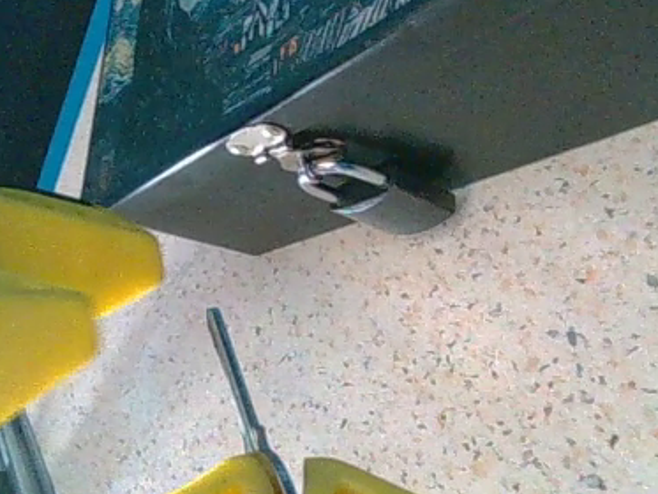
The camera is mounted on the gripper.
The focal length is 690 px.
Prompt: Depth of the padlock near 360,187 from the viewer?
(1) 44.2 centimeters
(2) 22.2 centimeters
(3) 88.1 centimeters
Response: (2) 22.2 centimeters

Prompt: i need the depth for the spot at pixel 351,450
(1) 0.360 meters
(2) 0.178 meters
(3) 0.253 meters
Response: (3) 0.253 meters

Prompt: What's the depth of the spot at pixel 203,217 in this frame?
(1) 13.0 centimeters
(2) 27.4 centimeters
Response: (2) 27.4 centimeters

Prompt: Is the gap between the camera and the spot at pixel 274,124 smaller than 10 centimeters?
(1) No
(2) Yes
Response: (1) No

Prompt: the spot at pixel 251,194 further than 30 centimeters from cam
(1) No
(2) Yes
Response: (1) No

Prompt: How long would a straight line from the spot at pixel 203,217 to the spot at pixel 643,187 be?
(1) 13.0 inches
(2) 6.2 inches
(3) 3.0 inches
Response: (2) 6.2 inches

